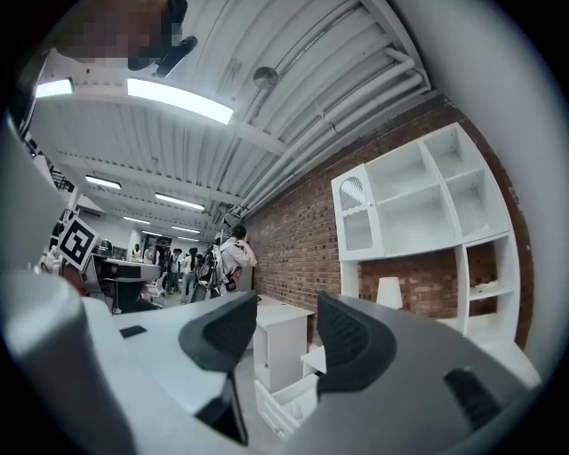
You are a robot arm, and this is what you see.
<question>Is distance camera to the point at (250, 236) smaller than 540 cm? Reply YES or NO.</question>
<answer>YES.</answer>
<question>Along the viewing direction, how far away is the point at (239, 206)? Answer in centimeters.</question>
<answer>295</answer>
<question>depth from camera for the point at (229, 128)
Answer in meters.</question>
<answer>1.35</answer>
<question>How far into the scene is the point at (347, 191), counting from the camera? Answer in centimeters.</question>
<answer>93</answer>
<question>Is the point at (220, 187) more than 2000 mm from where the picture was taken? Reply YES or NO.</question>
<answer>YES.</answer>
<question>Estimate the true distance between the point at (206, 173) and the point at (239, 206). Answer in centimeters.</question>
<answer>101</answer>
